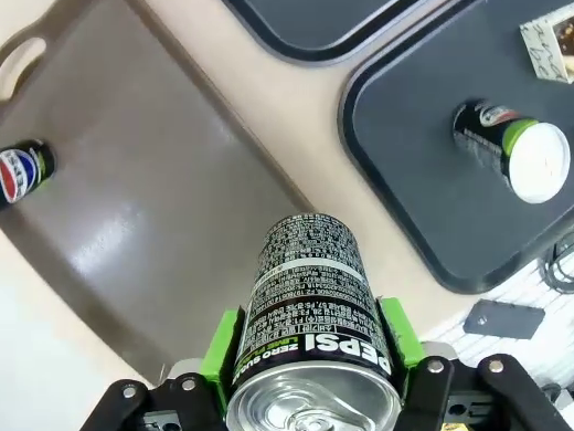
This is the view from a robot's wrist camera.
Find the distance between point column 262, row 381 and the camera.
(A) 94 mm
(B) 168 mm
(A)
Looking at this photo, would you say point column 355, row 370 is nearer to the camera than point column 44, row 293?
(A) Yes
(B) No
(A)
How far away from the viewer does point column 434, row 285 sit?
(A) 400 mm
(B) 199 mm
(A)
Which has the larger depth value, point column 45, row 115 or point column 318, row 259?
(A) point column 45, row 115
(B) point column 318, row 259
(A)
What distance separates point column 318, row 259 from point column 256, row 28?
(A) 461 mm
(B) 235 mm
(B)
